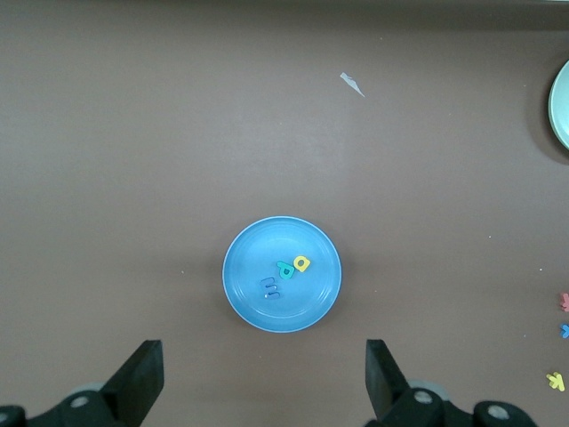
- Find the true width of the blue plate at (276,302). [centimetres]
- 19.6 centimetres
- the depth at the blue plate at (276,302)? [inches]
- 23.2 inches
